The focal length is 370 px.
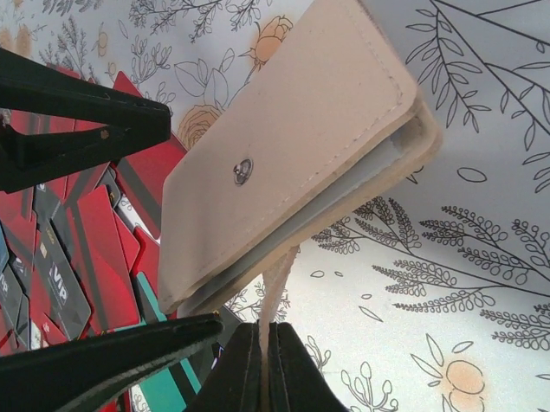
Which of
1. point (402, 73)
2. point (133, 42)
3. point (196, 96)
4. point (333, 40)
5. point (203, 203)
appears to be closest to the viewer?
point (402, 73)

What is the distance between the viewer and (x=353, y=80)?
8.5 cm

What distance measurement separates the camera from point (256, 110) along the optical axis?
118 mm

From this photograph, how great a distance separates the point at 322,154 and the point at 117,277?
181 mm

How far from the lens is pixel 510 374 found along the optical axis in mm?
107

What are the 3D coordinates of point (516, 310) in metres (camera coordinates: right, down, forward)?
(0.068, 0.029, 0.105)

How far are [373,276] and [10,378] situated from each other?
10.5 centimetres

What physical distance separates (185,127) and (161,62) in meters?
0.038

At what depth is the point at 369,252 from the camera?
0.130 metres

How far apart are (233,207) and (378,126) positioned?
0.160ft

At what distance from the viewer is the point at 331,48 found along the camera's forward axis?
0.097m

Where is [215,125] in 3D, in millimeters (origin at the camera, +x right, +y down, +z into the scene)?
(-23, -30, 140)

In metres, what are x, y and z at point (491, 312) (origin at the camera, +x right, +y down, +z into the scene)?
(0.063, 0.031, 0.109)

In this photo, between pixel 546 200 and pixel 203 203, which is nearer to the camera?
pixel 546 200

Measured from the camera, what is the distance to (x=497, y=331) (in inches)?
4.27

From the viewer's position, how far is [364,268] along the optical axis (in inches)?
5.17

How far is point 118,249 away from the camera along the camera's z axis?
218 millimetres

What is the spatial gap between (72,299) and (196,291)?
0.618 feet

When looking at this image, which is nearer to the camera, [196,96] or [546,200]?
[546,200]

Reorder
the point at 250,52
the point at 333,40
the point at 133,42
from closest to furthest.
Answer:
1. the point at 333,40
2. the point at 250,52
3. the point at 133,42

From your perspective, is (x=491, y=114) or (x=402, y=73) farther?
(x=491, y=114)

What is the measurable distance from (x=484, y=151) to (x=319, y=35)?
0.188 feet

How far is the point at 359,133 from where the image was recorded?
0.079 meters
